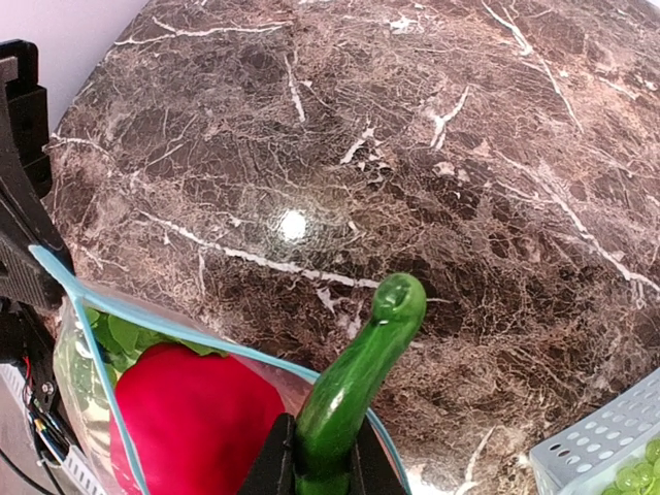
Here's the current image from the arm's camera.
[request] Determine whether the surface at x=422, y=237 is positioned farther from the camera than the surface at x=95, y=113.
A: No
B: Yes
[reply] A
[request] Let me know the depth of the surface at x=164, y=105.
A: 0.333 m
B: 0.631 m
[reply] A
[request] What's the distance from my viewpoint to the surface at x=387, y=365?
A: 0.069 m
B: 0.330 m
C: 0.719 m
D: 0.151 m
[reply] A
[request] Which sits further from the lens, the surface at x=327, y=224 or the surface at x=101, y=256?
A: the surface at x=101, y=256
B: the surface at x=327, y=224
[reply] A
[request] Is the camera more than 0.19 m away from the surface at x=394, y=175?
A: No
B: Yes
[reply] B
